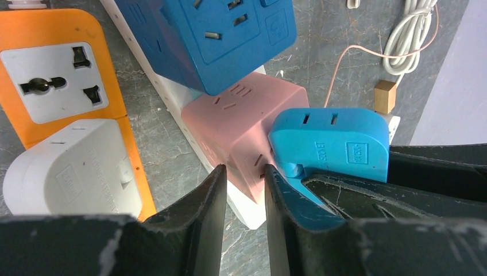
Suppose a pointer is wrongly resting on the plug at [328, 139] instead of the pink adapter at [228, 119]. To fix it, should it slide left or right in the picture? Left.
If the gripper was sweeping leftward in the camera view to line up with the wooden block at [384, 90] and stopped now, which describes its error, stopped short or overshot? Overshot.
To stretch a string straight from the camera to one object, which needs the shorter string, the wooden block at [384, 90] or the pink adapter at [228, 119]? The pink adapter.
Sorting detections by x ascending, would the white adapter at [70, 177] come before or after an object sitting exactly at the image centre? Before.
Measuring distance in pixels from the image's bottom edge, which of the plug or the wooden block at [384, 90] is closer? The plug.
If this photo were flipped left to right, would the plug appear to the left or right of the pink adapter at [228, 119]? Left.
